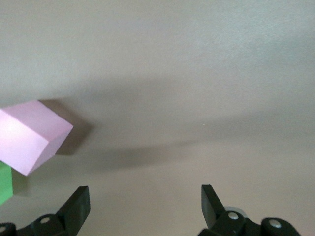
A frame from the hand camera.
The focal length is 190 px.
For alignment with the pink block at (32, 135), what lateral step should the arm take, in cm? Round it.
left by 13 centimeters
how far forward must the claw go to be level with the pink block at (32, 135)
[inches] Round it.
2 inches
